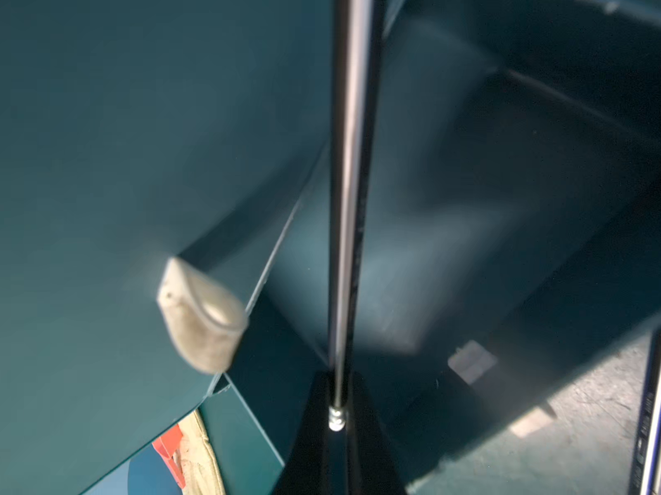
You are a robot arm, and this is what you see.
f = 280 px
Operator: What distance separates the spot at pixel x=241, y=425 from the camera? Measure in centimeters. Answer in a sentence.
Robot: The depth of the spot at pixel x=241, y=425 is 38.7 centimeters.
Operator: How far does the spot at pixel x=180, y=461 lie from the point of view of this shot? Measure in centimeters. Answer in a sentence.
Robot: The spot at pixel x=180, y=461 has a depth from the camera of 47.3 centimeters.
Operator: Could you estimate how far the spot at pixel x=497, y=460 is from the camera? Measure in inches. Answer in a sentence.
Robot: Measured from the camera, the spot at pixel x=497, y=460 is 8.5 inches away.
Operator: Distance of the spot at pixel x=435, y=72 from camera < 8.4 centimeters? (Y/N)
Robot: N.
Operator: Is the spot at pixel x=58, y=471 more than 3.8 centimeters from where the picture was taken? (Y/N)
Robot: Y.
